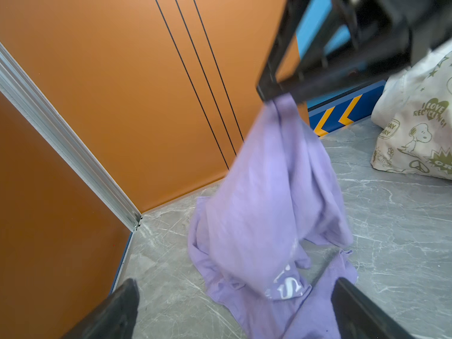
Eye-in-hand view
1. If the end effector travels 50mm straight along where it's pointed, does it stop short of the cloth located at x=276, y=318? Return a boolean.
true
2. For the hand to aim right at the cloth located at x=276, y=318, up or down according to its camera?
down
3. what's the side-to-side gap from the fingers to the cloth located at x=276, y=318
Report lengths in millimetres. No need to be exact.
right 56mm
